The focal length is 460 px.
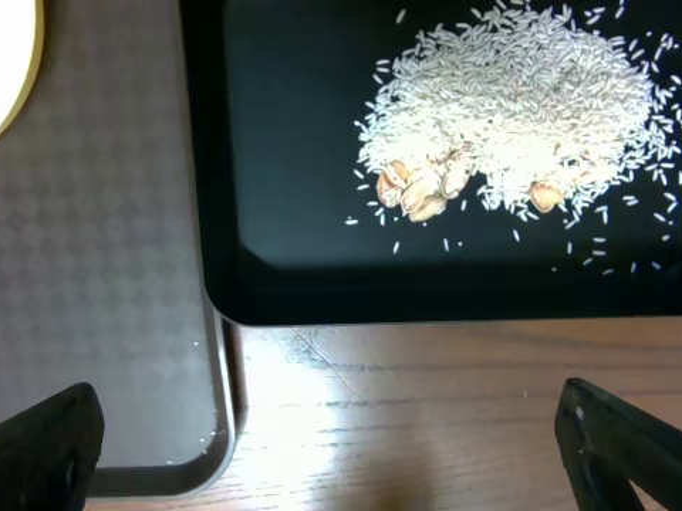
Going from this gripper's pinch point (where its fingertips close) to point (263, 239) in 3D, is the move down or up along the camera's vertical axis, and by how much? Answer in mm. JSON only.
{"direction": "up", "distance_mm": 44}

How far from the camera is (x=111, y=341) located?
0.277 meters

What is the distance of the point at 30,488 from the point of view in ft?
0.244

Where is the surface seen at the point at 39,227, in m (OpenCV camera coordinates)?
(-0.181, -0.017, 0.266)

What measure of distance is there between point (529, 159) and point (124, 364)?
26.6 cm

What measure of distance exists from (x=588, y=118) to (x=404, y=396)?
0.187 meters

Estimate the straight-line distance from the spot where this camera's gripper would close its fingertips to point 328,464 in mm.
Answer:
219

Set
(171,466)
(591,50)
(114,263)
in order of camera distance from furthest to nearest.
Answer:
(171,466) > (114,263) > (591,50)

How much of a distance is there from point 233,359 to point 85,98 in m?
0.174

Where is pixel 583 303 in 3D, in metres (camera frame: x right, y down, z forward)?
(0.128, 0.025, 0.250)

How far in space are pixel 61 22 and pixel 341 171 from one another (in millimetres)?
176

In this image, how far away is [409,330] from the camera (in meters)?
0.275

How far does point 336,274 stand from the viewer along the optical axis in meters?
0.268

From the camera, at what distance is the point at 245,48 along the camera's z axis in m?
0.248

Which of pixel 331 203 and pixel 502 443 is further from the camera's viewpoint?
pixel 502 443

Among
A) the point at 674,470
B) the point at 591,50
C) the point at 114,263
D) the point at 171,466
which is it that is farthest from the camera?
the point at 171,466

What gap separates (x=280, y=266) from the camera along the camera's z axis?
0.268 metres

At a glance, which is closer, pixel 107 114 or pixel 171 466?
pixel 107 114

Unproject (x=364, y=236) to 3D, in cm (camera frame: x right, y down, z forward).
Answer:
(1.3, -1.1, 26.4)

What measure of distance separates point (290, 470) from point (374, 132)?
21.4 centimetres

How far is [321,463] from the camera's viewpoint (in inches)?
11.46

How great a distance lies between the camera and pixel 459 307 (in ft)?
0.828

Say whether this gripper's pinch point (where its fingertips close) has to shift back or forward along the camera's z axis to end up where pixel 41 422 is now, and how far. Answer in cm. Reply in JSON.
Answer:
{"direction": "back", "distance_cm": 2.0}

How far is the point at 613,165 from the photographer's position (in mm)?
253

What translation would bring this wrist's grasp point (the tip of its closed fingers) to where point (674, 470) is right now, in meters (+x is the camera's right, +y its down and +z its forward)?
(0.051, -0.004, -0.028)

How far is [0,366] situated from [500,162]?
1.077ft

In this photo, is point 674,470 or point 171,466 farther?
point 171,466
